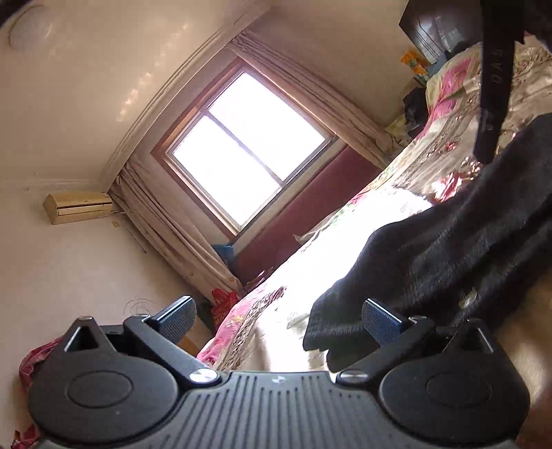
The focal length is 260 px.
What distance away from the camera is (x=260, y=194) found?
2.585 meters

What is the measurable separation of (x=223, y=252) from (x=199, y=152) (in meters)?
1.134

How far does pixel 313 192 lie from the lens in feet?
7.301

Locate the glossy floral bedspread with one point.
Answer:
[397, 213]

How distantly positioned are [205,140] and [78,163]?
1.396 metres

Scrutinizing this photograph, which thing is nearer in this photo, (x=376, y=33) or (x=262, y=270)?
(x=376, y=33)

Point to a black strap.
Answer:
[493,85]

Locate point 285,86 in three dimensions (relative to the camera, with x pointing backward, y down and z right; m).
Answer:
(-2.116, -1.416, 0.074)

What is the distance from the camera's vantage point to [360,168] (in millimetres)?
2095

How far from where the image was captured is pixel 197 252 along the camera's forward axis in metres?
2.367

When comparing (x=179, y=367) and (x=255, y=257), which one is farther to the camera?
(x=255, y=257)

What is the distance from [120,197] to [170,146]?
32.00 inches

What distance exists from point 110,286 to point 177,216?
99.4 centimetres

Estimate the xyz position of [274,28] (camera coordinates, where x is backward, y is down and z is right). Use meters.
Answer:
(-2.033, -2.173, -0.036)

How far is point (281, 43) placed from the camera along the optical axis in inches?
82.32

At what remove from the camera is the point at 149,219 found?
2471 millimetres

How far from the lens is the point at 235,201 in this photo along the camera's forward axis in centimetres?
264.4

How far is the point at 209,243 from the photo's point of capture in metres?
2.565

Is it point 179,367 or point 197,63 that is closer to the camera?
point 179,367
